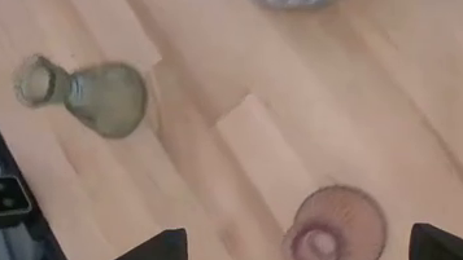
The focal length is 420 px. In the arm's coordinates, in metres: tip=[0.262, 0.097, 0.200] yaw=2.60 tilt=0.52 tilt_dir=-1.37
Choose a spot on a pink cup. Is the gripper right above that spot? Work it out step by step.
Pink cup: pixel (333, 233)
Going straight down, the gripper lands at: (383, 202)
Gap right in the image: about -0.019 m
Gap up in the image: about -0.014 m
Image right, in the arm's axes = (cos(yaw), sin(yaw)) = (cos(2.60), sin(2.60)) = (-0.857, 0.516)
Image up, in the arm's axes = (-sin(yaw), cos(yaw)) = (-0.516, -0.857)
Move = gap right * image right + gap up * image up = -0.019 * (-0.857, 0.516) + (-0.014) * (-0.516, -0.857) = (0.024, 0.002) m
Goal = tip + move = (0.262, 0.097) + (0.024, 0.002) = (0.286, 0.099) m
Length of the move = sqrt(0.024^2 + 0.002^2) = 0.024 m
Lined up (within 0.02 m)? 0.024 >= 0.02, so no
